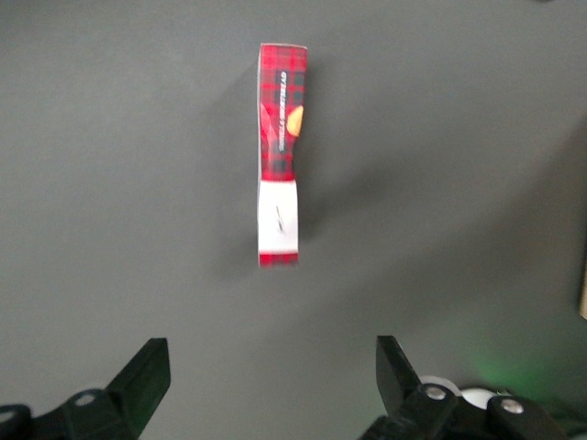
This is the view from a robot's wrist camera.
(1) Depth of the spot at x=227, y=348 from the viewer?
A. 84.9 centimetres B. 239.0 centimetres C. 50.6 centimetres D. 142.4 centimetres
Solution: C.
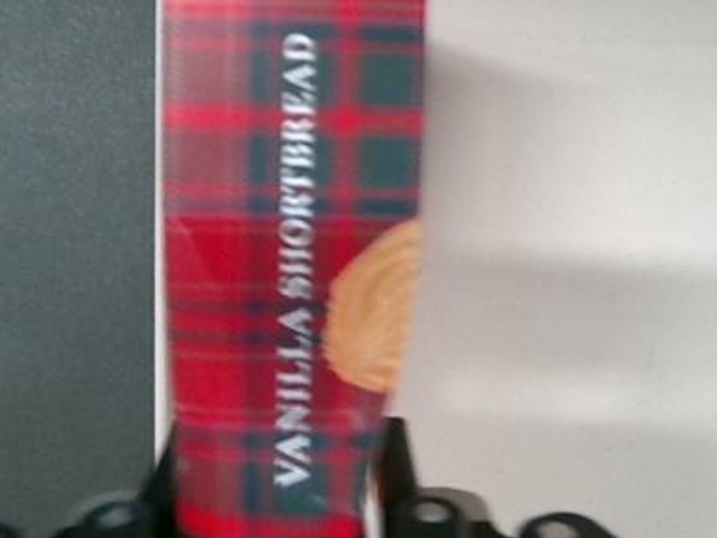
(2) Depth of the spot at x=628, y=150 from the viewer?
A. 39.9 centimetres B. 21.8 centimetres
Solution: B.
